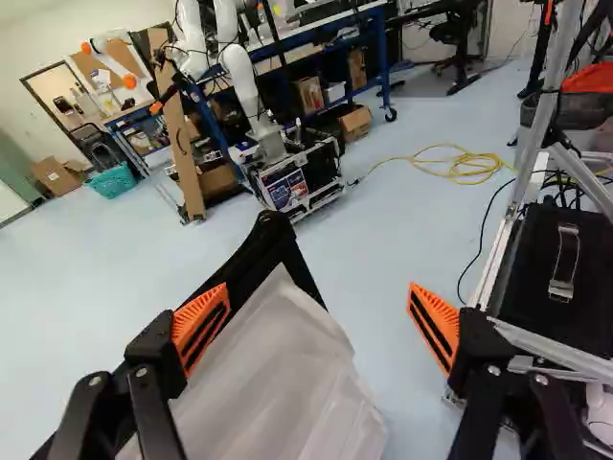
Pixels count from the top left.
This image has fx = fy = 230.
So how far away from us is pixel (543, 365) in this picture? 321 mm
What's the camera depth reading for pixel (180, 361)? 120 mm
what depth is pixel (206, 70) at 1091 mm
